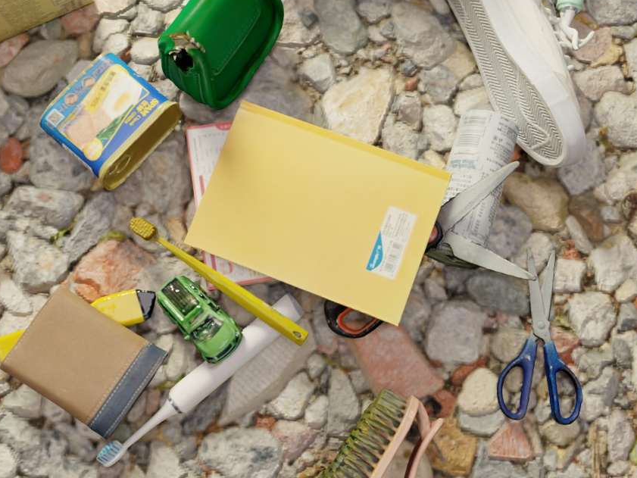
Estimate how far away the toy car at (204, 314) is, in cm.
62.4
